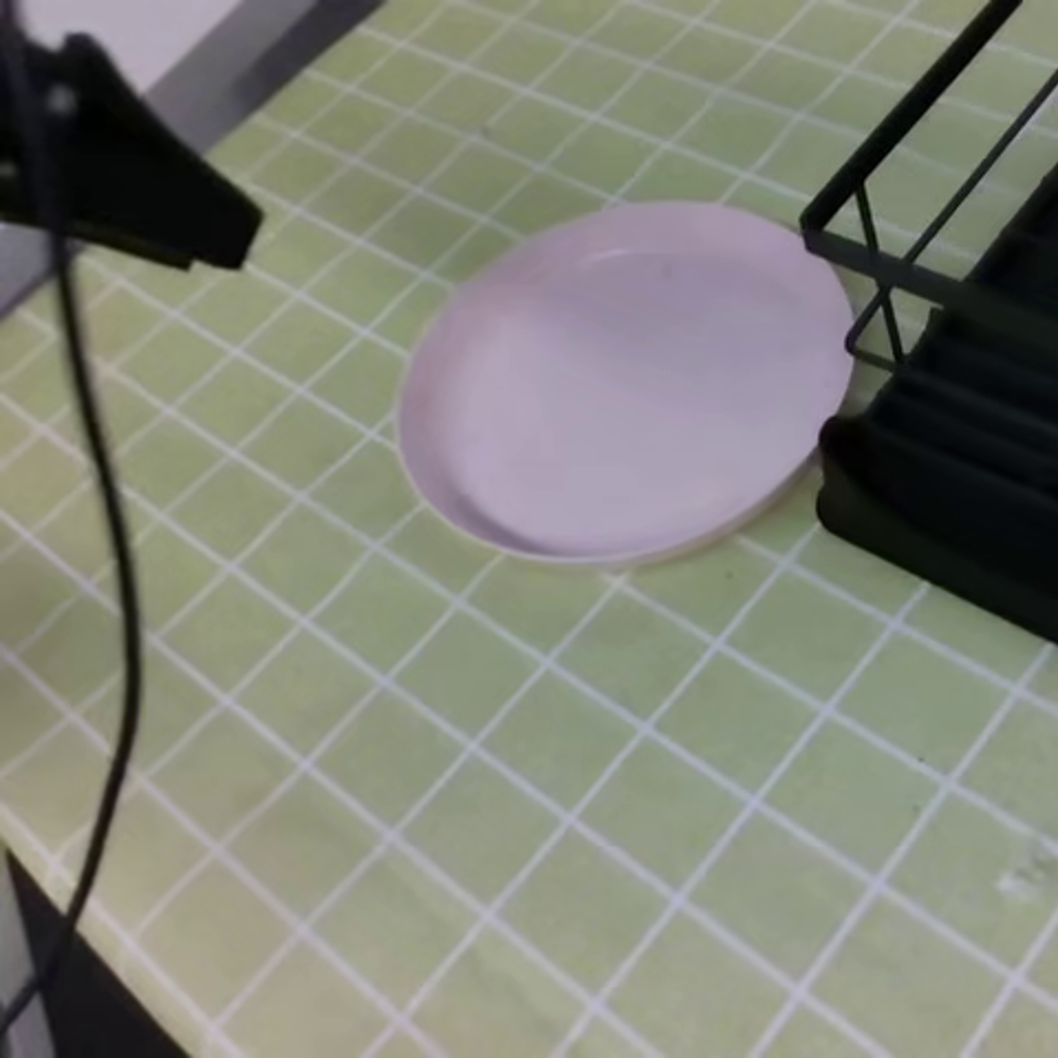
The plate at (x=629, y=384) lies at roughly 58.3 cm from the camera.
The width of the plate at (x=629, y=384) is 19.7 cm.
